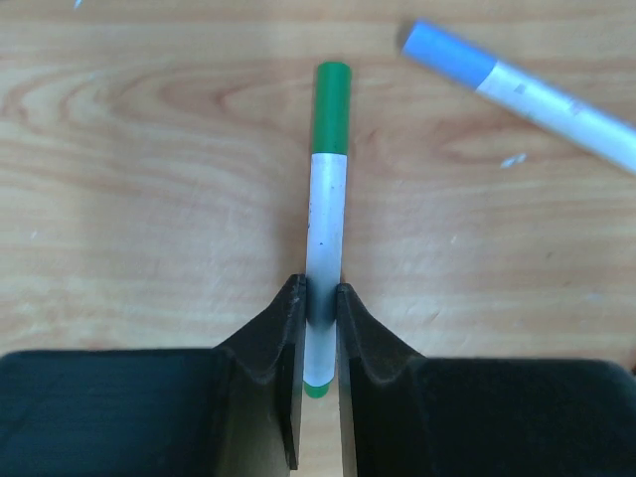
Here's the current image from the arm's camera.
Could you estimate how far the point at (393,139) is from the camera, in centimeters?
about 14.4 centimeters
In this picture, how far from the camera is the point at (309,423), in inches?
about 6.4 inches
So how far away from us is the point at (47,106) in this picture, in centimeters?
about 13.8 centimeters
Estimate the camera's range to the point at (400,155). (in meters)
about 0.145 meters
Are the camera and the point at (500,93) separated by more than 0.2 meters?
no
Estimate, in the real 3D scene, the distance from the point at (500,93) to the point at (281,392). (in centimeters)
about 12.5 centimeters
